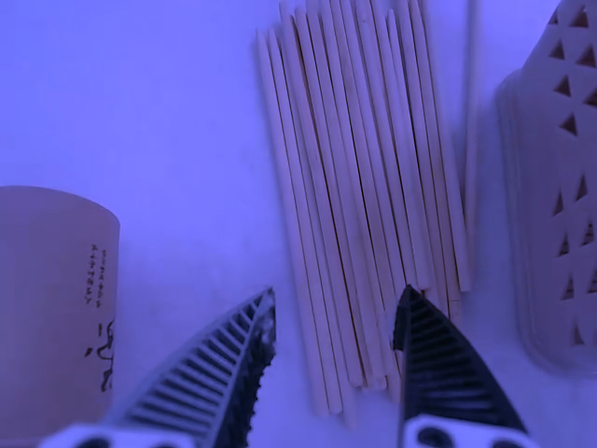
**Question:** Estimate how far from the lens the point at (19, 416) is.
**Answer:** 114mm

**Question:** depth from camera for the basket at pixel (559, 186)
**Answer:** 154mm

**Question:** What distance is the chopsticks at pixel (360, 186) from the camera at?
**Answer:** 192mm

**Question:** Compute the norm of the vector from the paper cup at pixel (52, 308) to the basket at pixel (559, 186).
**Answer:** 178mm

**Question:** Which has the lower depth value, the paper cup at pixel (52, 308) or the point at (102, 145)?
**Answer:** the paper cup at pixel (52, 308)

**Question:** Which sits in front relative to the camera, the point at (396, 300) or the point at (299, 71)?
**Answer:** the point at (396, 300)

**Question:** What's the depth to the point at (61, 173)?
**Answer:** 209mm

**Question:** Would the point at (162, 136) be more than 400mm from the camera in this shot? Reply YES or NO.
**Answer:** NO

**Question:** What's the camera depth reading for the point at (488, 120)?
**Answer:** 200mm

